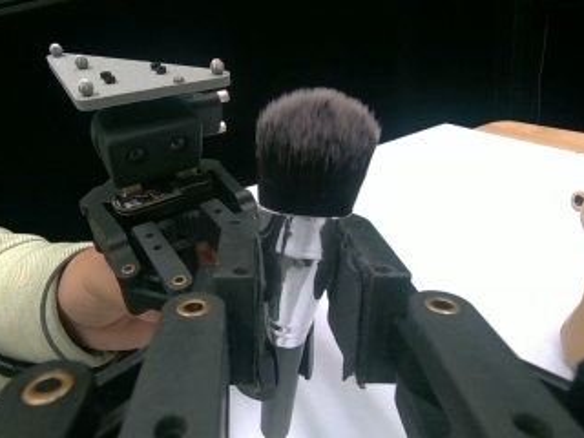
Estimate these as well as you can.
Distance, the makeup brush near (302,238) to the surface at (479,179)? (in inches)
About 15.7 inches
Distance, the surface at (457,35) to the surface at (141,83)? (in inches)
About 49.0 inches
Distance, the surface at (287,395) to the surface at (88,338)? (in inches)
About 6.6 inches
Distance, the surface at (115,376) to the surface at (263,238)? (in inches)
About 1.7 inches
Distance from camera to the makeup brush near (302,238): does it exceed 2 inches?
Yes
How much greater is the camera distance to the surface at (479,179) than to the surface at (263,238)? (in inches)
About 13.5 inches
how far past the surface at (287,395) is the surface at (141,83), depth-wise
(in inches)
About 1.6 inches
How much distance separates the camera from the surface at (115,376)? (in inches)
About 2.5 inches
